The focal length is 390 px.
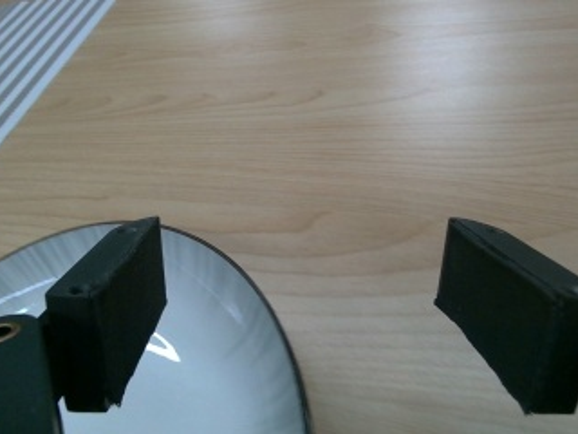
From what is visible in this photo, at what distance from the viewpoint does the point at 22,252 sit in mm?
168

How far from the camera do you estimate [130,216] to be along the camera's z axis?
227 millimetres

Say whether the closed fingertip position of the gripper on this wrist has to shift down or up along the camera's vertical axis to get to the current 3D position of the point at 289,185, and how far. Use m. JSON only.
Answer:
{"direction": "up", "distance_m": 0.024}

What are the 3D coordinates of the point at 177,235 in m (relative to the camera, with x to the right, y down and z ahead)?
(-0.045, 0.008, 0.158)

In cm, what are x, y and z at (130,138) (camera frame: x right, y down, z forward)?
(-11.0, -5.5, 26.8)

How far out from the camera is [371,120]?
23.7 cm

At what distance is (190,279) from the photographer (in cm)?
15.5

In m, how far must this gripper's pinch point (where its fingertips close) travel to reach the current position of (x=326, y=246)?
0.083

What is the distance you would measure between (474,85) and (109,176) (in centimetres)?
23.3

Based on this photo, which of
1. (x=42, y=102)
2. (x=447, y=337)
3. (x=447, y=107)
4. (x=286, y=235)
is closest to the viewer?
(x=447, y=337)

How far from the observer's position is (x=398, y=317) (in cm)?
16.8

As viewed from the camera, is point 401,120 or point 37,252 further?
point 401,120

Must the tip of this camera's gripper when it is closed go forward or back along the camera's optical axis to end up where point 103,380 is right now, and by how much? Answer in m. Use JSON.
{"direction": "back", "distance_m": 0.047}

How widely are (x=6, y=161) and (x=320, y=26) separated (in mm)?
259

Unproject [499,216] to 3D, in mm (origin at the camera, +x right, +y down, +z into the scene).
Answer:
(98, 0, 187)

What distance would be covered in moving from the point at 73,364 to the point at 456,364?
138 millimetres

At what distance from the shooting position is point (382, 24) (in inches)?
11.51

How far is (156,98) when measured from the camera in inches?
11.42

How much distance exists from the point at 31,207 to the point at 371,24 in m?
0.271

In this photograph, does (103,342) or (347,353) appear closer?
(103,342)

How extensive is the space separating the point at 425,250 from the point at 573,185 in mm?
77

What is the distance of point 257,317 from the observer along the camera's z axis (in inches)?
5.20

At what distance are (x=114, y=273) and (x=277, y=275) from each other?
12.4 centimetres

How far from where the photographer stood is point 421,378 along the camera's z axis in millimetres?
153

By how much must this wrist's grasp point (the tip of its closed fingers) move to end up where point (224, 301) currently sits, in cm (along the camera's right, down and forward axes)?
(-2.7, 2.5, 3.2)

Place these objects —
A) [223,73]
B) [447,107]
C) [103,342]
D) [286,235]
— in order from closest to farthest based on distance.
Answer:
1. [103,342]
2. [286,235]
3. [447,107]
4. [223,73]

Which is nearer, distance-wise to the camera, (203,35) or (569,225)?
(569,225)
